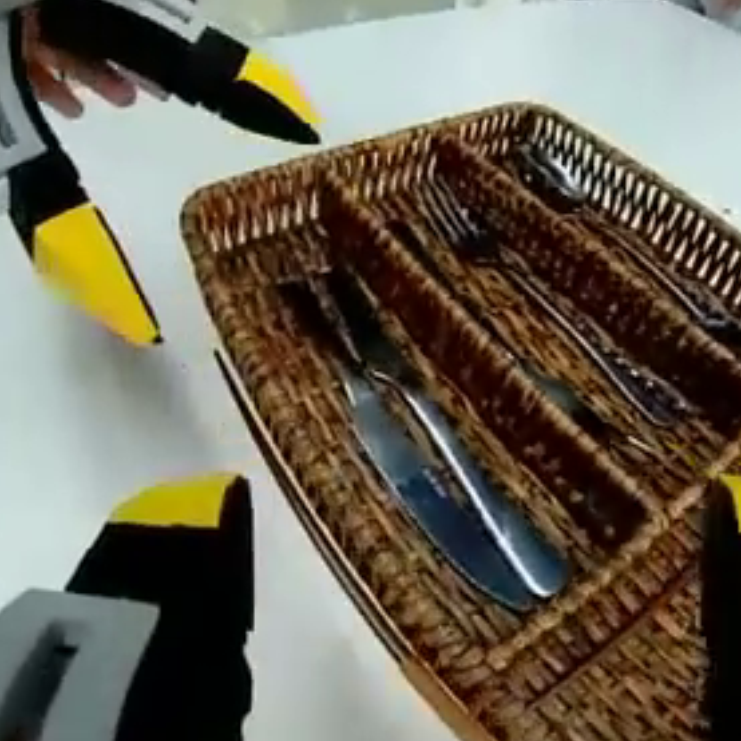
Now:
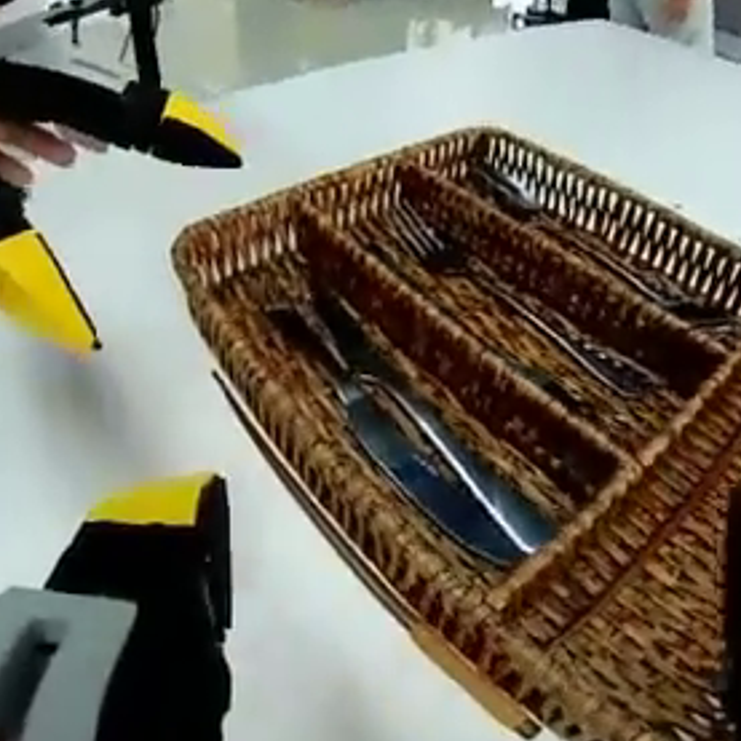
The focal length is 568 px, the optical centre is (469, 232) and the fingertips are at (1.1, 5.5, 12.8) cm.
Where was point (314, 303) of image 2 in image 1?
[330, 280]
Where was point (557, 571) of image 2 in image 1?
[564, 621]
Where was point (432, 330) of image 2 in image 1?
[456, 333]
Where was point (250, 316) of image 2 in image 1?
[260, 291]
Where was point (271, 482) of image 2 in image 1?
[267, 483]
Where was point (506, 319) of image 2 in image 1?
[536, 321]
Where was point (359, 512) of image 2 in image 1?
[358, 545]
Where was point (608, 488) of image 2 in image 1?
[632, 543]
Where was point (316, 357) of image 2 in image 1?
[327, 346]
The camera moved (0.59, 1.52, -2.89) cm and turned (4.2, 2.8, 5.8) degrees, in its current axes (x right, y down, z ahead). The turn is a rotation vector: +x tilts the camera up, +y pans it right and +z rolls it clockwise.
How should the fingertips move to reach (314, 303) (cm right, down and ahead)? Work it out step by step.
Same point in image 1: (330, 280)
Lens distortion: small
With the camera's turn undone = (330, 280) rotated by (-4.2, -2.8, -5.8) degrees = (307, 339)
Disparity in y = 339 - 303 = 36 px
Pixels from centre = 339 - 232 = 107 px
Depth = (focal length * move down - pixels from centre * move ahead) / disparity = (568 * 1.52 - 107 * (-2.89)) / 36 = (863.36 - (-309.23)) / 36 = 1172.59 / 36 = 32.6 cm
Right of the camera ~ -9.2 cm
Down from the camera ~ 4.2 cm
From the fingertips = (right, down, depth) - fingertips = (-9.2, 4.2, 32.6) - (1.1, 5.5, 12.8) = (-10.3, -1.3, 19.8) cm
Would closing now pinch that exact spot? no
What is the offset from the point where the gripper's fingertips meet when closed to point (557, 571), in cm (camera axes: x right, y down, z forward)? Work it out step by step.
Same point in image 1: (564, 621)
Lens distortion: too large to triangulate
Estimated depth ~ 17.8 cm
Right of the camera ~ 3.2 cm
Down from the camera ~ 12.3 cm
From the fingertips = (right, down, depth) - fingertips = (3.2, 12.3, 17.8) - (1.1, 5.5, 12.8) = (2.1, 6.8, 5.0) cm
Would closing now pinch that exact spot? no
